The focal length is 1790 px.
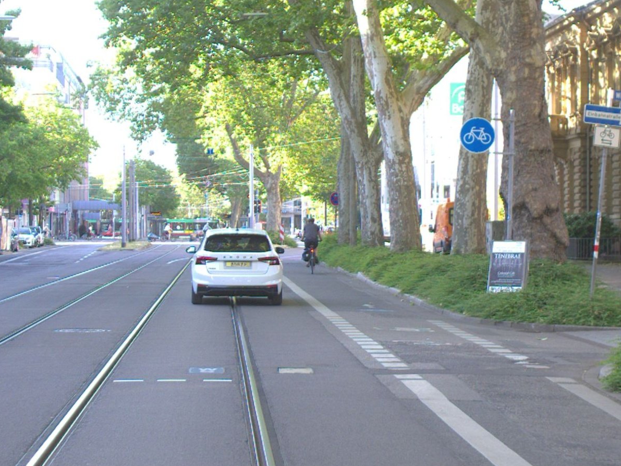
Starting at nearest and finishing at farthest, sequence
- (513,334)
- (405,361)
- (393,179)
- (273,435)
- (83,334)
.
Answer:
(273,435) → (405,361) → (83,334) → (513,334) → (393,179)

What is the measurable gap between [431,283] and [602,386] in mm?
20619

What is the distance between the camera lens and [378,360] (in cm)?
1976

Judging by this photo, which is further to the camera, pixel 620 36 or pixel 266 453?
pixel 620 36

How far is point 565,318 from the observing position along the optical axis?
90.6 feet

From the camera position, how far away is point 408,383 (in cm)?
1691

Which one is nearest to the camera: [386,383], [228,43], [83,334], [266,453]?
[266,453]

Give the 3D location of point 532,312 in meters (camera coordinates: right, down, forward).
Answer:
(3.48, 1.24, 28.20)

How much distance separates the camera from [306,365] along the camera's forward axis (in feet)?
62.5

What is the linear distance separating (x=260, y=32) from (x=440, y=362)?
168 feet

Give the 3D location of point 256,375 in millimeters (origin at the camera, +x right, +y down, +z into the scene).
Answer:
(-531, 1413, 17761)

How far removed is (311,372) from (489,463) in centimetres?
664

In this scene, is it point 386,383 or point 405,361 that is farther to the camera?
point 405,361

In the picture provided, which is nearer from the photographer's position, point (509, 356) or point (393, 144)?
point (509, 356)

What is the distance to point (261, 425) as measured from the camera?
13.3 m

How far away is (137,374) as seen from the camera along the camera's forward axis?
1762 cm

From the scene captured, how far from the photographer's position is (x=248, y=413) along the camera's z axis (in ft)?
46.2

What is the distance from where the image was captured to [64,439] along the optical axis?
12594mm

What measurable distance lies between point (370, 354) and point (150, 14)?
5222 centimetres

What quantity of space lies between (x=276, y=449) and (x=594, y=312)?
16.1 m

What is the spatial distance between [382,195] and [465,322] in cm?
3269

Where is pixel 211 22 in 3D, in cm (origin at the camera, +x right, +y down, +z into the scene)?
(-392, -831, 7104)

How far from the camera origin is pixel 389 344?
22041 mm
